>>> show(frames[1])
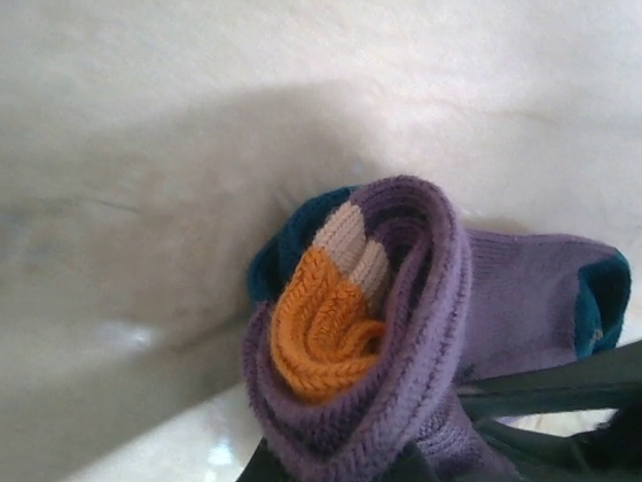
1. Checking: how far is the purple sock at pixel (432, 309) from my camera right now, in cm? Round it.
It's 7 cm away.
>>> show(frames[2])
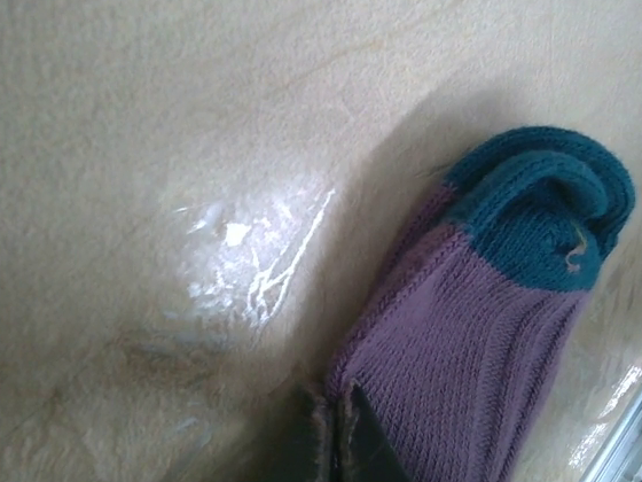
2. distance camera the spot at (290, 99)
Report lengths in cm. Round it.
Roughly 7 cm from the viewpoint.
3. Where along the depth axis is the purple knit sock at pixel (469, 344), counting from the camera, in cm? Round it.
Somewhere near 11 cm.
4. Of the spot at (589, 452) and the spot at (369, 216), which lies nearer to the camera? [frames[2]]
The spot at (369, 216), by the look of it.
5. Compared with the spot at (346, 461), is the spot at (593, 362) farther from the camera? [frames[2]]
yes
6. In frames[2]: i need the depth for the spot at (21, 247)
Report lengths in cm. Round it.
I'd estimate 6 cm.
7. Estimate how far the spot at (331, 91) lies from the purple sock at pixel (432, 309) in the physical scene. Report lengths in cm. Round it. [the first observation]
Looks like 5 cm.
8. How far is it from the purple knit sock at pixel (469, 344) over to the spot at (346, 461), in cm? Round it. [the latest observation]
Somewhere around 6 cm.
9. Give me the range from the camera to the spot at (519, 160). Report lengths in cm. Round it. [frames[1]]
The depth is 15 cm.
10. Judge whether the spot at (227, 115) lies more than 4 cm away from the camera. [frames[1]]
yes
